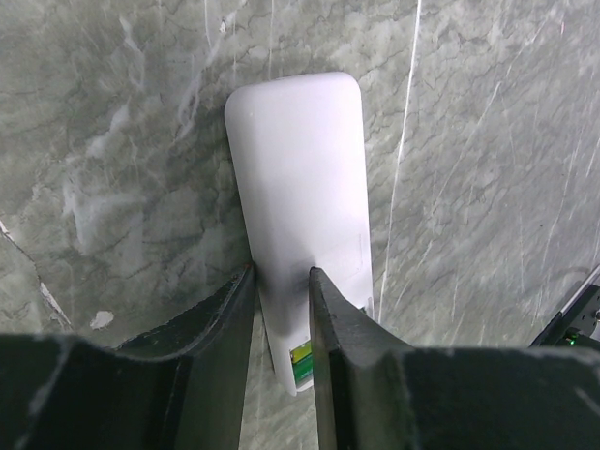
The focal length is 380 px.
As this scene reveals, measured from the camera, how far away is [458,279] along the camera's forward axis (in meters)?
0.26

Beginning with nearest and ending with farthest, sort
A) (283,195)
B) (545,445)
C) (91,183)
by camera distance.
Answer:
(545,445) < (91,183) < (283,195)

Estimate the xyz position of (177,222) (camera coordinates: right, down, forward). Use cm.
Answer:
(-4.3, -0.1, 13.2)

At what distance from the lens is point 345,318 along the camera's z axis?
0.303 ft

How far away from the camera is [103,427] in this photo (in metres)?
0.04

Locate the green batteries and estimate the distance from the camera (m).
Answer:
(301,362), 0.164 m

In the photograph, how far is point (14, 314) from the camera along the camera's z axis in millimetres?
109

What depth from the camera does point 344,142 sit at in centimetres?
14.3

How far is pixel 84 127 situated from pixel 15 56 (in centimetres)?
2.2

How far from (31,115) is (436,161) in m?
0.19

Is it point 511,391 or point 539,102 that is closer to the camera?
point 511,391

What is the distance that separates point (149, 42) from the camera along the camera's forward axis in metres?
0.11

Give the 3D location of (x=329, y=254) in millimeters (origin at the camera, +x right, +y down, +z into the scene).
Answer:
(12, 12, 155)

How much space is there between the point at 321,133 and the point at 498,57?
15.7 centimetres

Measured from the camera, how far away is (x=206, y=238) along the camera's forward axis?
140mm

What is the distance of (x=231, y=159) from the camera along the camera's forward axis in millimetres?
139

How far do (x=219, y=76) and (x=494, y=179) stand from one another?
0.662ft

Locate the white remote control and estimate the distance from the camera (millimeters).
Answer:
[301,179], 137 millimeters

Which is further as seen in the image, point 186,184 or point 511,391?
point 186,184
